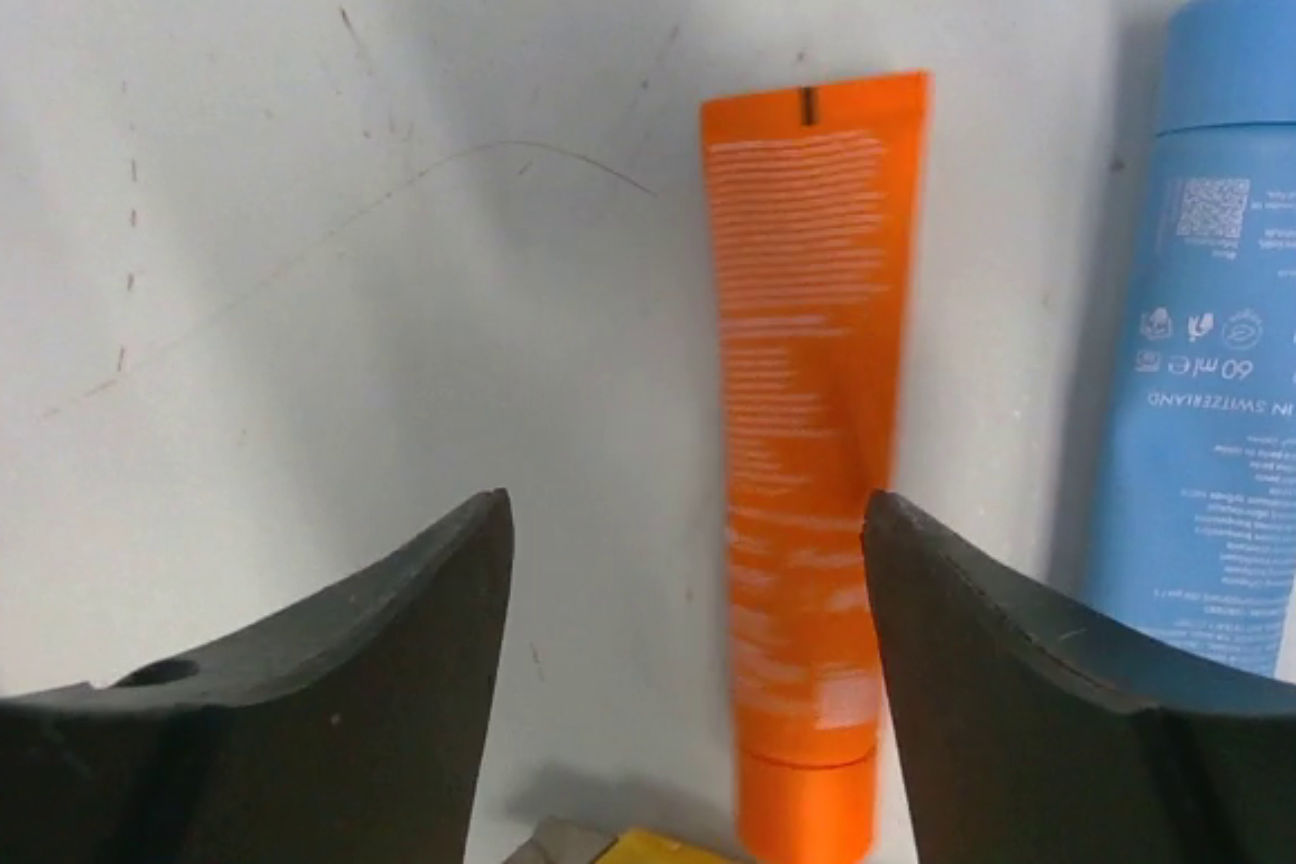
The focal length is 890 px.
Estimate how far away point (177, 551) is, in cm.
22.4
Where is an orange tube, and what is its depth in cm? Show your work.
Location: (804, 475)
Opposite edges: (761, 859), (817, 87)
Size in pixels = √((817 - 761)² + (859 - 87)²) = 774 px
Physical size ≈ 15.5 cm
Depth = focal length · physical size / size in pixels = 890 · 15.5 / 774 = 17.8 cm
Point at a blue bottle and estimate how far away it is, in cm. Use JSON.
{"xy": [1225, 318], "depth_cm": 14.6}
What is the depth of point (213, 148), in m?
0.214
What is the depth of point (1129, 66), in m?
0.172
